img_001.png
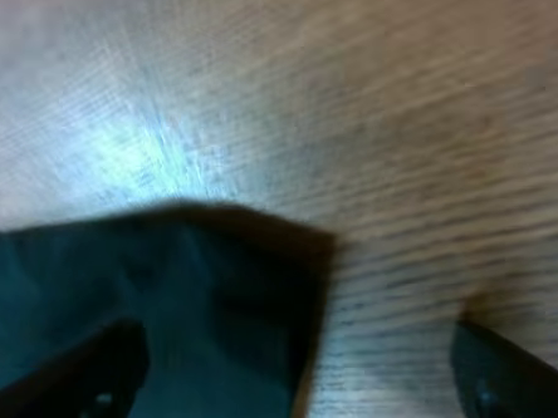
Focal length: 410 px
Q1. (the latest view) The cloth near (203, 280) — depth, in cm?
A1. Around 12.0 cm

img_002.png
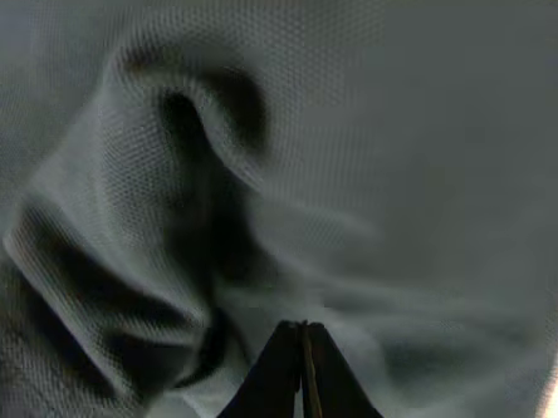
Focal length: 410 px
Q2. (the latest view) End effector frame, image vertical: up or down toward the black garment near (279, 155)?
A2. Up

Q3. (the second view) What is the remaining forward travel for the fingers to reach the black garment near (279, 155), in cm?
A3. Around 2.8 cm

